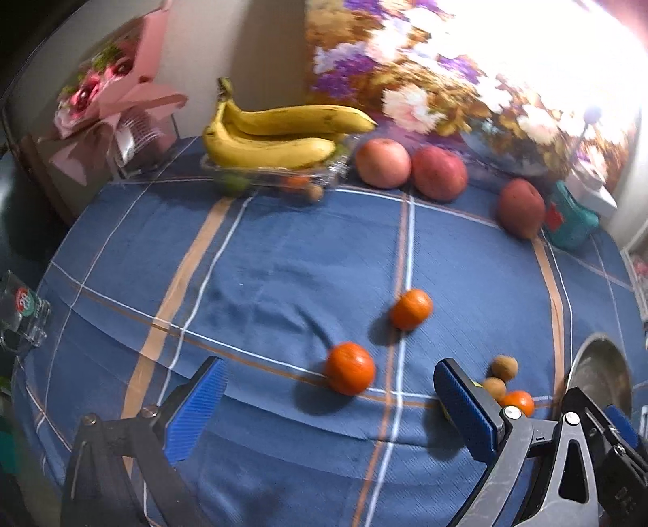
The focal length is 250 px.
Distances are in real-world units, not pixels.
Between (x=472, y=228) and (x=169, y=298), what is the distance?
368 mm

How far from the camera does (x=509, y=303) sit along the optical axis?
0.221 meters

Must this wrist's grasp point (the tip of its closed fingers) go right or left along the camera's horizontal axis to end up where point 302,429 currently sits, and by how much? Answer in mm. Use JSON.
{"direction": "left", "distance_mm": 20}

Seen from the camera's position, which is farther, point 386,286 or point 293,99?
point 293,99

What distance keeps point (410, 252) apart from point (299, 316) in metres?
0.134

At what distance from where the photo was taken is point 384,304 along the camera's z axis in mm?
226

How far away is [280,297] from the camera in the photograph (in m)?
0.228

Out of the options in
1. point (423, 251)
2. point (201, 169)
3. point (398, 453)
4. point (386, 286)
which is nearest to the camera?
point (398, 453)

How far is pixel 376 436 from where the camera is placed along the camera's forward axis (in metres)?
0.167

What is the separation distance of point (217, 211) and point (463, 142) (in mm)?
360

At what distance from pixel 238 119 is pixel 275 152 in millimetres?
86

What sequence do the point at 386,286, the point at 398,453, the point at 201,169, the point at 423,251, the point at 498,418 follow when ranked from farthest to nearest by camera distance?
the point at 201,169 → the point at 423,251 → the point at 386,286 → the point at 398,453 → the point at 498,418

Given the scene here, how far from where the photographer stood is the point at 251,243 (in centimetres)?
26.1

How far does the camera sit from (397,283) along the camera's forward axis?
0.236 meters

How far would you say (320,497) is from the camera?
0.463 ft

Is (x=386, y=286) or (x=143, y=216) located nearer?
(x=386, y=286)

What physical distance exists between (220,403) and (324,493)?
0.113m

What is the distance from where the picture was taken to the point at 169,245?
0.264m

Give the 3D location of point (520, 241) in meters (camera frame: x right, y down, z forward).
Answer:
(0.267, -0.059, 0.267)

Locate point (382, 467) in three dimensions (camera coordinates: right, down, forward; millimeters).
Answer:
(42, 143, 154)

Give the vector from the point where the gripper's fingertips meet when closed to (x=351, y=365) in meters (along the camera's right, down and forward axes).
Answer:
(0.016, 0.021, 0.035)

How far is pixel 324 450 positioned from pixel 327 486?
32mm

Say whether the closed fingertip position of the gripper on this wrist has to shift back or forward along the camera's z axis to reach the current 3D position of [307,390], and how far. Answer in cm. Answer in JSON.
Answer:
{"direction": "forward", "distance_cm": 5.6}

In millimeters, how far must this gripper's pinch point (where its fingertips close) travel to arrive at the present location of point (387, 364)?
90

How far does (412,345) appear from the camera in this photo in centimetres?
20.6

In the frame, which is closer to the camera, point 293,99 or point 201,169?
point 293,99

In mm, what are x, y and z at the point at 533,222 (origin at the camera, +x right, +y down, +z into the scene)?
(272, -83, 239)
